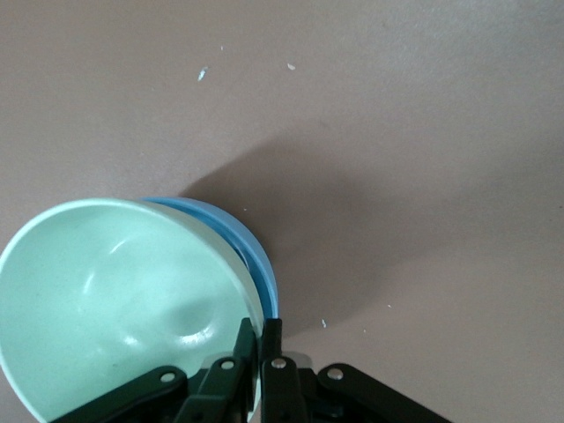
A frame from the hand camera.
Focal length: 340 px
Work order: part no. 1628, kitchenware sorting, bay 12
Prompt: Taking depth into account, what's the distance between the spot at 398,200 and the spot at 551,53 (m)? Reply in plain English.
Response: My estimate is 0.109 metres.

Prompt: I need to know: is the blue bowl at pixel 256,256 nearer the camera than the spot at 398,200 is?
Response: Yes.

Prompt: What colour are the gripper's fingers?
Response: The gripper's fingers are black.

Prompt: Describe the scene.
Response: A black gripper is at the bottom of the view, at the rim of a pale green bowl. A blue bowl is partly hidden behind the green one. They are over a plain brownish surface with a few small white specks and a soft shadow.

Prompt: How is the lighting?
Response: Dim, with soft shadows

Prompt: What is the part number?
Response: The part number is 1628.

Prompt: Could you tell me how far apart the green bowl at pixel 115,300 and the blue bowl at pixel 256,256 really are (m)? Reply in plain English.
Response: Best guess: 0.085 metres.

